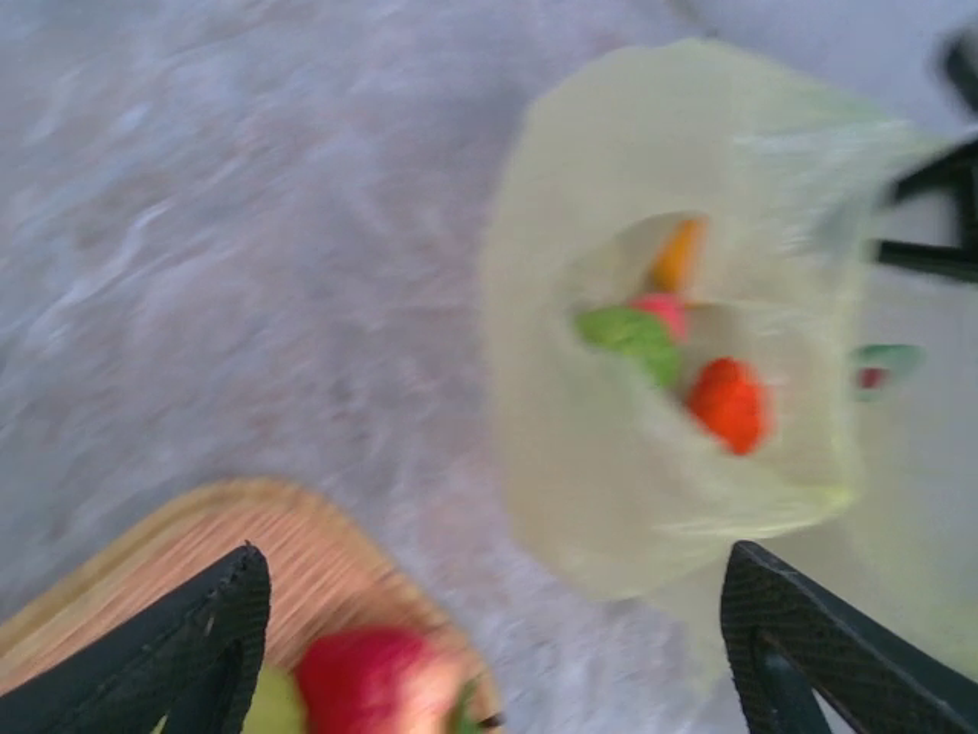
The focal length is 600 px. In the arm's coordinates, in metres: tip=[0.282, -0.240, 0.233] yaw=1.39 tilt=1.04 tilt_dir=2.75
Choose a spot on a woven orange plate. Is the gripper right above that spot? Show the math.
Woven orange plate: at (333, 581)
Spot straight below the gripper: (350, 660)
Gap right in the image ≈ -0.007 m
Gap up in the image ≈ 0.036 m
Image right, in the arm's axes = (cos(yaw), sin(yaw)) = (cos(1.39), sin(1.39)) = (0.180, 0.984)
Image up, in the arm's axes = (-sin(yaw), cos(yaw)) = (-0.984, 0.180)
Move = gap right * image right + gap up * image up = -0.007 * (0.180, 0.984) + 0.036 * (-0.984, 0.180) = (-0.037, 0.000) m
Goal = tip + move = (0.282, -0.240) + (-0.037, 0.000) = (0.245, -0.240) m
Length of the move = sqrt((-0.037)^2 + 0.000^2) = 0.037 m
Lined up (within 0.02 m)? 0.037 >= 0.02, so no
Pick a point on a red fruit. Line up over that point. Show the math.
Red fruit: at (369, 679)
Spot straight below the gripper: (350, 660)
Gap right in the image ≈ 0.007 m
Gap up in the image ≈ -0.007 m
Image right, in the arm's axes = (cos(yaw), sin(yaw)) = (cos(1.39), sin(1.39)) = (0.180, 0.984)
Image up, in the arm's axes = (-sin(yaw), cos(yaw)) = (-0.984, 0.180)
Move = gap right * image right + gap up * image up = 0.007 * (0.180, 0.984) + (-0.007) * (-0.984, 0.180) = (0.008, 0.006) m
Goal = tip + move = (0.282, -0.240) + (0.008, 0.006) = (0.290, -0.234) m
Length of the move = sqrt(0.008^2 + 0.006^2) = 0.010 m
Lined up to begin with (within 0.02 m)? 0.010 < 0.02, so yes
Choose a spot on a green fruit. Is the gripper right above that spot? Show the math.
Green fruit: at (630, 332)
Spot straight below the gripper: (350, 660)
Gap right in the image ≈ 0.138 m
Gap up in the image ≈ 0.172 m
Image right, in the arm's axes = (cos(yaw), sin(yaw)) = (cos(1.39), sin(1.39)) = (0.180, 0.984)
Image up, in the arm's axes = (-sin(yaw), cos(yaw)) = (-0.984, 0.180)
Move = gap right * image right + gap up * image up = 0.138 * (0.180, 0.984) + 0.172 * (-0.984, 0.180) = (-0.144, 0.167) m
Goal = tip + move = (0.282, -0.240) + (-0.144, 0.167) = (0.138, -0.073) m
Length of the move = sqrt((-0.144)^2 + 0.167^2) = 0.221 m
Lined up (within 0.02 m)? 0.221 >= 0.02, so no
